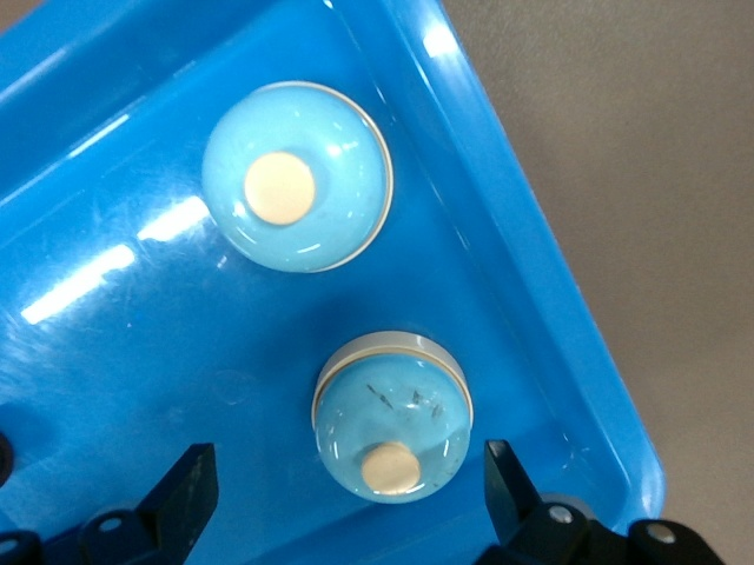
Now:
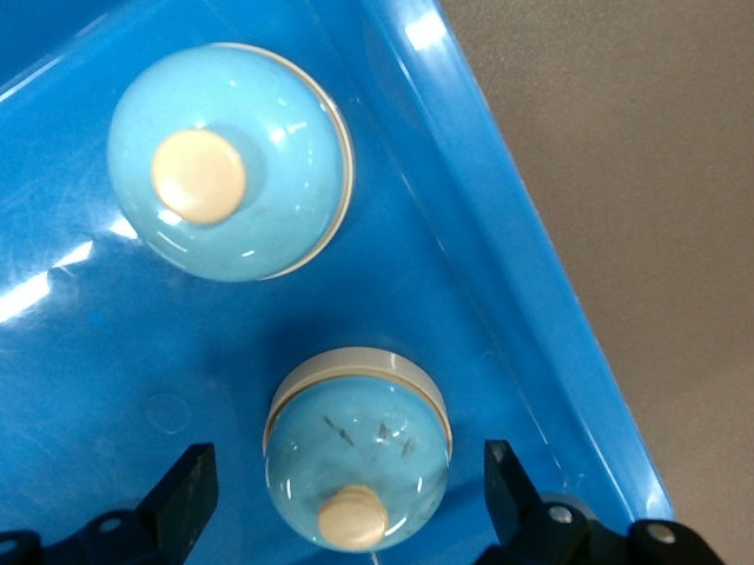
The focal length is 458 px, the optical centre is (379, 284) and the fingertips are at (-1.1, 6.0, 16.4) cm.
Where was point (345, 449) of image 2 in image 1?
[385, 411]
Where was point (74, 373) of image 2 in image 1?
[154, 351]
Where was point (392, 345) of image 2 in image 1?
[420, 329]
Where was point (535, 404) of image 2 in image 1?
[544, 382]
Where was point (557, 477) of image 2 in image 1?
[565, 449]
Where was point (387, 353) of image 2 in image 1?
[414, 336]
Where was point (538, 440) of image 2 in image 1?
[548, 416]
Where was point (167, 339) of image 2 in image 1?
[233, 321]
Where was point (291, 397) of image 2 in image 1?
[336, 372]
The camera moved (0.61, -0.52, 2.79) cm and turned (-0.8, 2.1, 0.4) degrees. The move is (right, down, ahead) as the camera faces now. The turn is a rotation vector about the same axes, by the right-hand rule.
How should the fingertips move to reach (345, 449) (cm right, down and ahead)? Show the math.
Same point in image 1: (385, 411)
Lens distortion: small
Corrected for the turn = (385, 411) rotated by (0.8, -2.1, -0.4) degrees = (369, 404)
Disparity in y = 404 - 449 = -45 px
Pixels from centre = 404 - 284 = 120 px
Depth = (focal length × move down - pixels from centre × move ahead) / disparity = (458 × (-0.52) - 120 × 2.79) / (-45) = (-238.16 - 334.8) / (-45) = -572.96 / (-45) = 12.7 cm
Right of the camera = (x - centre x) × depth / focal length = (345 - 379) × 12.7 / 458 = -0.9 cm
Down from the camera = (y - centre y) × depth / focal length = (449 - 284) × 12.7 / 458 = 4.6 cm
Offset = (right, down, depth) - fingertips = (-0.9, 4.6, 12.7) - (-1.1, 6.0, 16.4) = (0.2, -1.4, -3.7) cm
Between the fingers? maybe
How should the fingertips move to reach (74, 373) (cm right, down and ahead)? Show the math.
Same point in image 1: (154, 351)
Lens distortion: small
Corrected for the turn = (154, 351) rotated by (0.8, -2.1, -0.4) degrees = (134, 347)
Disparity in x = 134 - 74 = 60 px
Pixels from centre = 134 - 379 = -245 px
Depth = (focal length × move right - pixels from centre × move ahead) / disparity = (458 × 0.61 - (-245) × 2.79) / 60 = (279.38 - (-683.55)) / 60 = 962.93 / 60 = 16.0 cm
Right of the camera ≈ -10.8 cm
Down from the camera ≈ 3.2 cm
Offset = (right, down, depth) - fingertips = (-10.8, 3.2, 16.0) - (-1.1, 6.0, 16.4) = (-9.7, -2.8, -0.4) cm
Between the fingers? no
